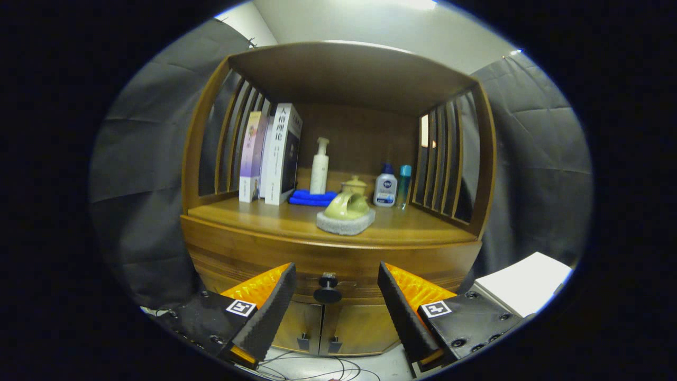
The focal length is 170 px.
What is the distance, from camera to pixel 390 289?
10.3cm

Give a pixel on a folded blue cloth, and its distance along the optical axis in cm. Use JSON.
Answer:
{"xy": [307, 196], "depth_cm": 39.6}

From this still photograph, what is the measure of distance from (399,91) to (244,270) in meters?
0.556

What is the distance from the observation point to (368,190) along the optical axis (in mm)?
557

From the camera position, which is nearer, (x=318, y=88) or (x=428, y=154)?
(x=318, y=88)

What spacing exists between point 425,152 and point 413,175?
10.1 cm

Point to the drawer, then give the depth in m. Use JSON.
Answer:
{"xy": [334, 262], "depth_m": 0.209}

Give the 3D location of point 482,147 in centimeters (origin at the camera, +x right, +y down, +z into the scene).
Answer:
(25.3, -10.5, 22.7)

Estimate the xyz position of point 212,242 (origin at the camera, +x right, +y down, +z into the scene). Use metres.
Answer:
(-0.202, 0.080, 0.203)

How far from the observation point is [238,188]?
1.287 ft

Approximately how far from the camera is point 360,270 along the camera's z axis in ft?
0.698

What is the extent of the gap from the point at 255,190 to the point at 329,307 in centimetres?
32.3

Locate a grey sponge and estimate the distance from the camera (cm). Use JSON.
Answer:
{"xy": [345, 224], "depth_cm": 23.4}

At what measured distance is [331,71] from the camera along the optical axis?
0.297 metres

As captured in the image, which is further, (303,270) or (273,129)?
(273,129)

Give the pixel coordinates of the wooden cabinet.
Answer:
(338,328)

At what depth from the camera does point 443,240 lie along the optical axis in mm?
230

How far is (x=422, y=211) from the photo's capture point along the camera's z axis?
441mm

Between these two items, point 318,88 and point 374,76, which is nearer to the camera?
point 374,76

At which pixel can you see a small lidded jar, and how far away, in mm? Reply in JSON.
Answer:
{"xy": [354, 185], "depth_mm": 460}

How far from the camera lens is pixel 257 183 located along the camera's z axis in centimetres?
37.9

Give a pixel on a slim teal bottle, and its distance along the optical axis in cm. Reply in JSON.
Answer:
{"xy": [404, 185], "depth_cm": 47.4}

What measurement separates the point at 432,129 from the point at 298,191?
42.7 cm
